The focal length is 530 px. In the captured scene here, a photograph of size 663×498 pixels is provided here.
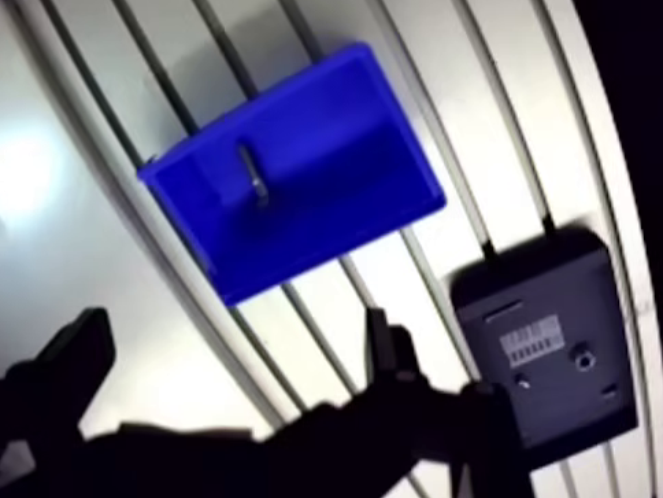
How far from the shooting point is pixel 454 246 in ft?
1.248

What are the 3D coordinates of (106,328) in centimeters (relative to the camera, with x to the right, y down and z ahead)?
(-7.6, 2.6, 16.3)

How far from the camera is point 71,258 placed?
0.387m

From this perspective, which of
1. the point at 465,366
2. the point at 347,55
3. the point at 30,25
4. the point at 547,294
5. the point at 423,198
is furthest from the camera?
the point at 465,366

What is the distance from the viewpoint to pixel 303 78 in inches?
10.43

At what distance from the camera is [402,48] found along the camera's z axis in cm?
32.6

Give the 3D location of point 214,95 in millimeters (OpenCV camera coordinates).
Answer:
(-79, -104, 340)

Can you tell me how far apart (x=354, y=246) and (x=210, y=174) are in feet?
0.410

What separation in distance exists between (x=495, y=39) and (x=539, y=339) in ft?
0.784

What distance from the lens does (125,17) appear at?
12.65 inches

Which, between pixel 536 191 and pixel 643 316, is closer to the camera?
pixel 536 191

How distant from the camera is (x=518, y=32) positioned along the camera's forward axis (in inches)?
12.26

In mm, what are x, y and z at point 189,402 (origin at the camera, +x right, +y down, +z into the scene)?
(-127, 137, 446)

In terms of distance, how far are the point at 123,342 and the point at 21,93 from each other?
0.223 m

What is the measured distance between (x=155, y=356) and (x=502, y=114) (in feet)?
1.101

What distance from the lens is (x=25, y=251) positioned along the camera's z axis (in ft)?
1.267

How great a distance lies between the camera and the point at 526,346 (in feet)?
1.340

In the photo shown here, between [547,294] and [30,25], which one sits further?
[547,294]

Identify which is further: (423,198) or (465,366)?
(465,366)

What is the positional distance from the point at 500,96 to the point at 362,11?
0.110 meters

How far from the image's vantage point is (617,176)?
13.74 inches

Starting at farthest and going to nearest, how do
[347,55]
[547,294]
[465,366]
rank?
[465,366] → [547,294] → [347,55]

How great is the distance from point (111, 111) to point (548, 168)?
0.319 meters
